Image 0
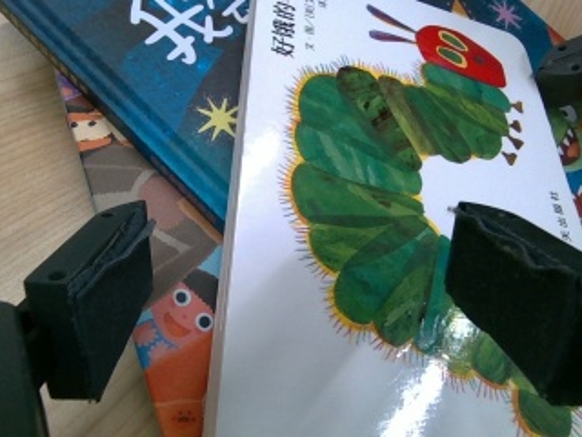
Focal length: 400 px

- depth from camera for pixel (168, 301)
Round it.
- approximately 0.11 meters
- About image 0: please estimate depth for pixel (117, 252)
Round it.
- approximately 0.07 meters
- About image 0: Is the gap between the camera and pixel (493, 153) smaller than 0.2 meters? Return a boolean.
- true
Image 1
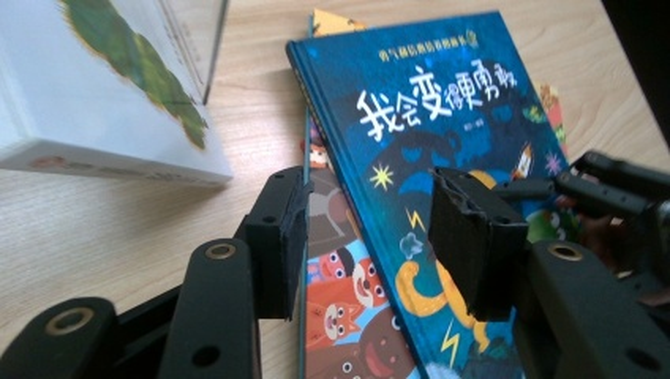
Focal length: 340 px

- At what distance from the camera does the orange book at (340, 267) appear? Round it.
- approximately 0.20 meters
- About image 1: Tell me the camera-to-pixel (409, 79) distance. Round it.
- approximately 0.25 meters
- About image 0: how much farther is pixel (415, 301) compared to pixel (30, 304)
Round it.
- approximately 0.05 meters
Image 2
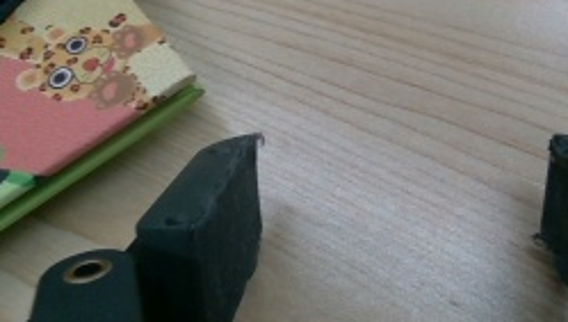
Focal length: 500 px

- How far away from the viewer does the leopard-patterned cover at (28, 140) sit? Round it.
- approximately 0.11 meters
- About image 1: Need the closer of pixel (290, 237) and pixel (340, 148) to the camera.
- pixel (290, 237)
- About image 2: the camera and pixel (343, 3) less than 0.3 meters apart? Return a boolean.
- true
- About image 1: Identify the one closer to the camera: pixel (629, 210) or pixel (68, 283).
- pixel (68, 283)
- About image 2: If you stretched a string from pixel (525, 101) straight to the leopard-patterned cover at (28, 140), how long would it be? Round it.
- approximately 0.11 meters
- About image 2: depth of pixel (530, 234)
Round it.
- approximately 0.10 meters
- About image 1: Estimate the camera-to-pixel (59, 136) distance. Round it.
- approximately 0.08 meters
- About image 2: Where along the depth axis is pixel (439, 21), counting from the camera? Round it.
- approximately 0.13 meters
